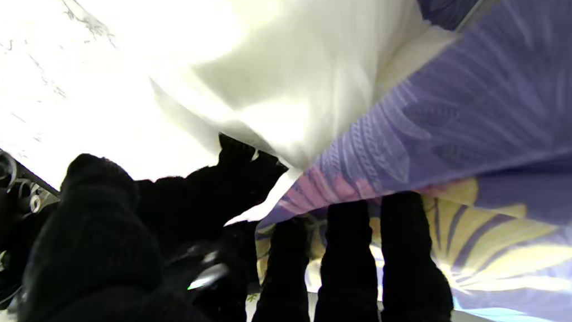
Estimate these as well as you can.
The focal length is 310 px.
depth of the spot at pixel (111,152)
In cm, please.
Around 48.6 cm.

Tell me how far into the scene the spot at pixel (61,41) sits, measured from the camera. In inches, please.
13.4 in.

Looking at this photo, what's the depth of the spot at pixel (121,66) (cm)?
Somewhere near 33.3 cm.

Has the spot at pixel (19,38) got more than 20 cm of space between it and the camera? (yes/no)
Yes.

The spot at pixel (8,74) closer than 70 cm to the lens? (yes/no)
Yes.

